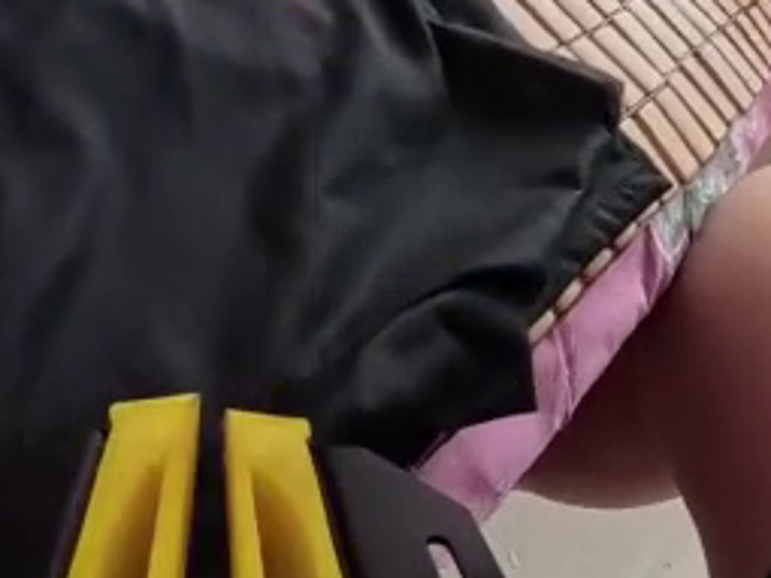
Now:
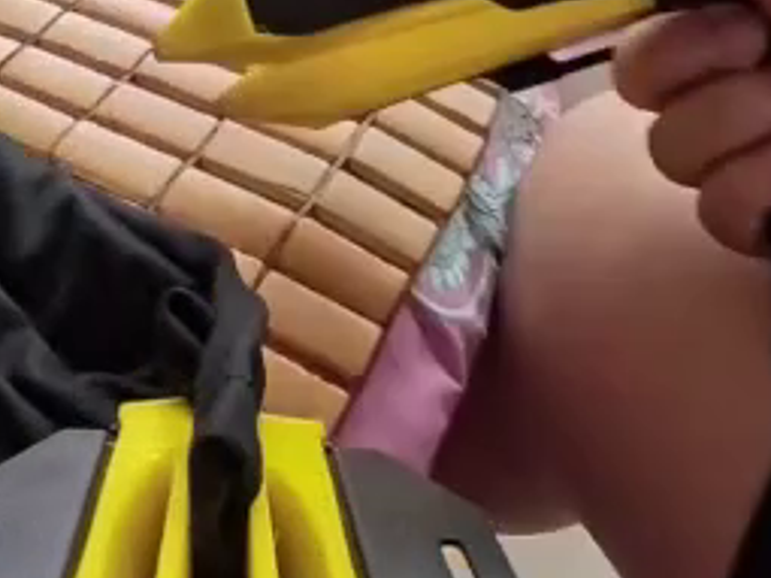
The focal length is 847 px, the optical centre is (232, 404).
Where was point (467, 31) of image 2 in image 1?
moved
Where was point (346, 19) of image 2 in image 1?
moved
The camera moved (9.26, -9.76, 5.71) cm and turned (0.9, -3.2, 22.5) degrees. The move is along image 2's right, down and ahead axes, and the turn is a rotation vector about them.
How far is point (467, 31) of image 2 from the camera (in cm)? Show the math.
In image 1: it moved, so can't triangulate
Depth by eye ~ 16.0 cm
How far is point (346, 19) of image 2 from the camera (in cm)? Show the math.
In image 1: it moved, so can't triangulate
Depth by eye ~ 16.5 cm
